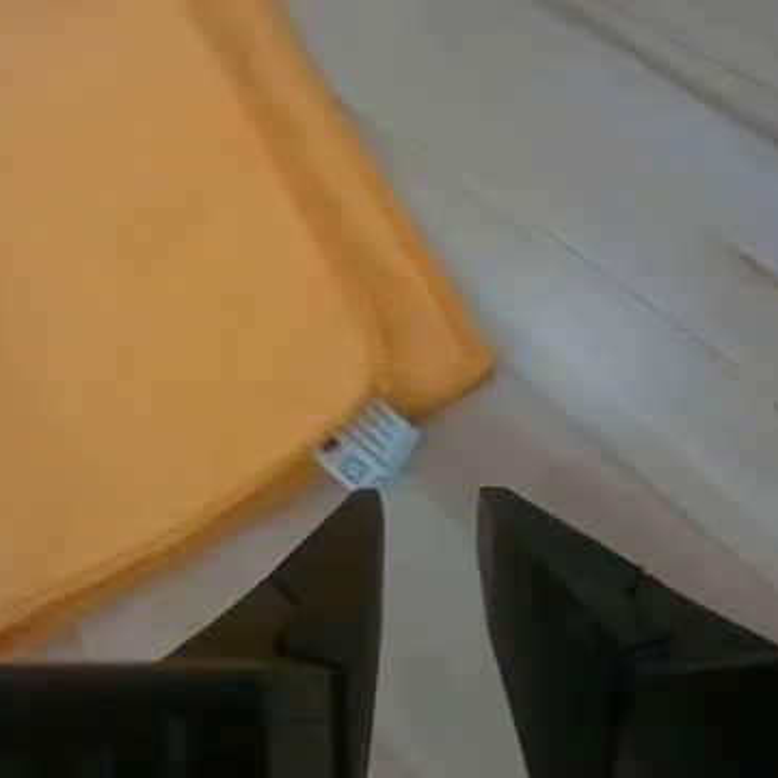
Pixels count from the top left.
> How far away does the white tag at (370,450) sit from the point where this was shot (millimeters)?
160
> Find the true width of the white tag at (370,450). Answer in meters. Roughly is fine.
0.02
